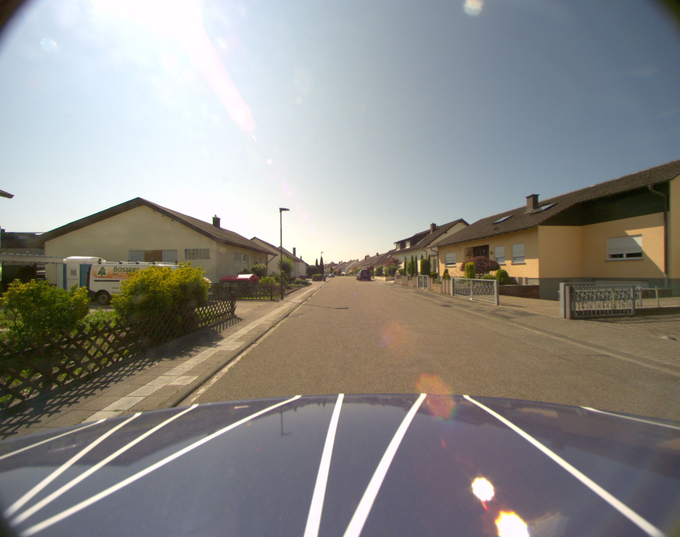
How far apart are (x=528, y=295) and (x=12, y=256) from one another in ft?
86.6

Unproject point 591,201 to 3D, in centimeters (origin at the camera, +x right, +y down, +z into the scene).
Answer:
(1447, -384, 1392)

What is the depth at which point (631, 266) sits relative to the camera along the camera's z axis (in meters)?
12.8

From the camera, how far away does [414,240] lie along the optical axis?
4113cm

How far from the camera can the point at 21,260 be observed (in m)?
11.4

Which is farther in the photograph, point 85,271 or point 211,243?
point 211,243

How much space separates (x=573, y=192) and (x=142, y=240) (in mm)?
30956

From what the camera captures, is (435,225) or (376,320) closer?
(376,320)

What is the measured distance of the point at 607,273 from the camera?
13.9m

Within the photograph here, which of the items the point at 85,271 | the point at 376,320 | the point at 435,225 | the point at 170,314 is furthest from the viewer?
the point at 435,225

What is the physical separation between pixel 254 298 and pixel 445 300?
10.4 m

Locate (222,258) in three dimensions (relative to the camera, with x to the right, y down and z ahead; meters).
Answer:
(-8.53, -0.68, 17.74)

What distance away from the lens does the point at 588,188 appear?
16.6 m

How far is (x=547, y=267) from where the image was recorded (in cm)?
1479

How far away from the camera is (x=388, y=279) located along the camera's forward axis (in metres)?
35.0

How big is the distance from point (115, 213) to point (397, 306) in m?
19.3

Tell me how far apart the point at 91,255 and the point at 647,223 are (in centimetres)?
3301

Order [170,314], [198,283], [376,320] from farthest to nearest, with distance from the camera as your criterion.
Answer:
[376,320], [198,283], [170,314]

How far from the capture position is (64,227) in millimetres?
16311

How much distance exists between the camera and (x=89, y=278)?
12515 mm

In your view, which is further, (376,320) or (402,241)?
(402,241)

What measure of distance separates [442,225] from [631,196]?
90.5 ft

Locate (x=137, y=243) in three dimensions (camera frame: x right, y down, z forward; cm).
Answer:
(-1386, -166, 1683)
